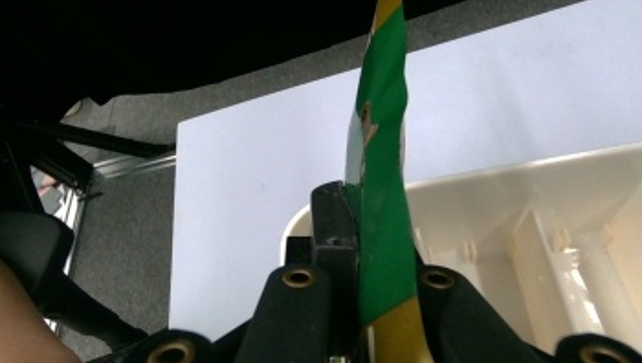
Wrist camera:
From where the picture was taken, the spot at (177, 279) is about 11.9 in away.
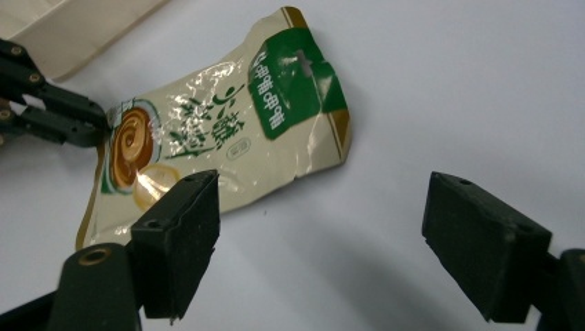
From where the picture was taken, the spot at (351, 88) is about 7.3 in away.
